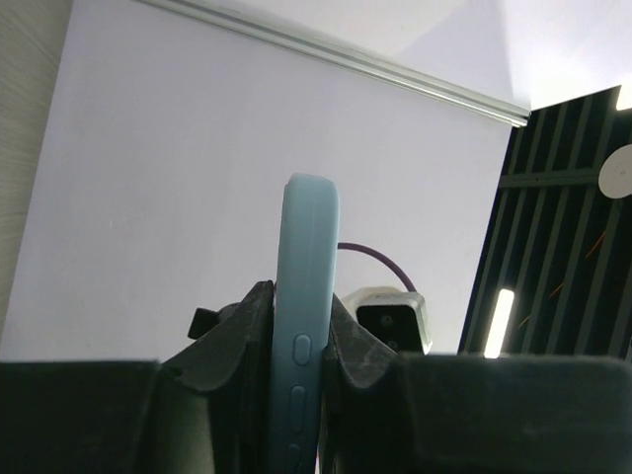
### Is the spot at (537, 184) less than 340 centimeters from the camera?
yes

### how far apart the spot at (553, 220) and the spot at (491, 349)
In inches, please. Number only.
32.7

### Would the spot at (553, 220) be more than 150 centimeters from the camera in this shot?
yes

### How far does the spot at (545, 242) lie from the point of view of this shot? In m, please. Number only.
2.441

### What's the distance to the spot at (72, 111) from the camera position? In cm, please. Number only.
75.1

